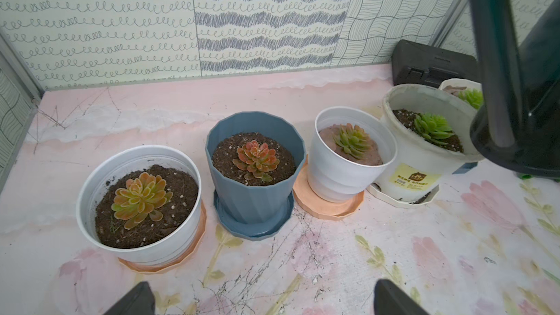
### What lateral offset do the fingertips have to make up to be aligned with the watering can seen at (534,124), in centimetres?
Should be 21.1 cm to the right.

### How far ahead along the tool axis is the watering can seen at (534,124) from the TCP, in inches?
Approximately 4.3 in.

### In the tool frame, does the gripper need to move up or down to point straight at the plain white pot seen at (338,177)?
It's down in the gripper's frame.

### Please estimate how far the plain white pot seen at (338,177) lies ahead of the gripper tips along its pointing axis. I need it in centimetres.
23.7 cm forward.

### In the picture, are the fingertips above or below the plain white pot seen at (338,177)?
The fingertips appear below the plain white pot seen at (338,177) in the picture.

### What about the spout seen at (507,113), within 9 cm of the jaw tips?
no

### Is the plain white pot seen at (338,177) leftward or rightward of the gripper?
The answer is right.

